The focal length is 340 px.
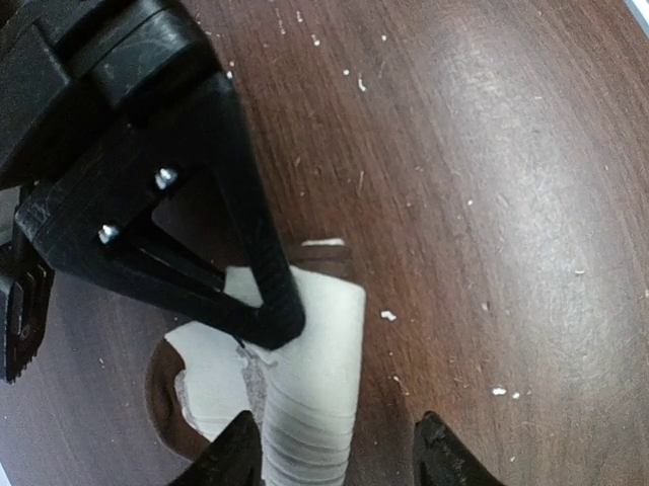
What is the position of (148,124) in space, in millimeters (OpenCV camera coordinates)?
(-38, -27, 60)

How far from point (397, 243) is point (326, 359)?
46 millimetres

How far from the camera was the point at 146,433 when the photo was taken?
5.90 inches

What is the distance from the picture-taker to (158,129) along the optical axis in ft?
0.203

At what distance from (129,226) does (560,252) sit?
0.431 ft

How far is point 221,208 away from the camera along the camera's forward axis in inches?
5.25

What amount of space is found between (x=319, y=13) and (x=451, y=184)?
0.303 feet

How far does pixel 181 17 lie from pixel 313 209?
8.5cm

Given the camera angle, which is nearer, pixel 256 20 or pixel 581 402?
pixel 581 402

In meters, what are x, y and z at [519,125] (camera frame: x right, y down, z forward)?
(0.066, -0.046, 0.103)

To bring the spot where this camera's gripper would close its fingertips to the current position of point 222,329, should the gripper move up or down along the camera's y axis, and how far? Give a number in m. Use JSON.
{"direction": "up", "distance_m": 0.030}

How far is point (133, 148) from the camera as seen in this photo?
0.062 m

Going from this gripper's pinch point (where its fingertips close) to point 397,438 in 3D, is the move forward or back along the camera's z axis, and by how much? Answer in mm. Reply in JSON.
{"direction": "forward", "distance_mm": 23}

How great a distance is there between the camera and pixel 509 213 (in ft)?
0.346

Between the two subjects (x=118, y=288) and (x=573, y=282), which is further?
(x=573, y=282)

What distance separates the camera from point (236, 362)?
0.126 meters

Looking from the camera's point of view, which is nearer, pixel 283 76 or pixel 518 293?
pixel 518 293

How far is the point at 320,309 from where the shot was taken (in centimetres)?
10.4

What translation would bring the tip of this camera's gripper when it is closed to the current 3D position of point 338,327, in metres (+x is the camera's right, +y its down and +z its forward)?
(0.000, -0.030, 0.011)

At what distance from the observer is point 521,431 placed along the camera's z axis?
4.08 inches

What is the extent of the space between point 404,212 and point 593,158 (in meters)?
0.076

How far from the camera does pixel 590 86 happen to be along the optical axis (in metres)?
0.095

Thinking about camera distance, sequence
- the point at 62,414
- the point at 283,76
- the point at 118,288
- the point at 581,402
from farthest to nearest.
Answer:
the point at 62,414 → the point at 283,76 → the point at 581,402 → the point at 118,288

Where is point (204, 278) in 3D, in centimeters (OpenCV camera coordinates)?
(-4.2, 0.8, 10.5)

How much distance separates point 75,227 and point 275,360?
72mm

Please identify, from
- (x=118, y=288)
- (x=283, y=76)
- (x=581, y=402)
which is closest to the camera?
(x=118, y=288)

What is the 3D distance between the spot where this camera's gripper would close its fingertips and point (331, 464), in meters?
0.020
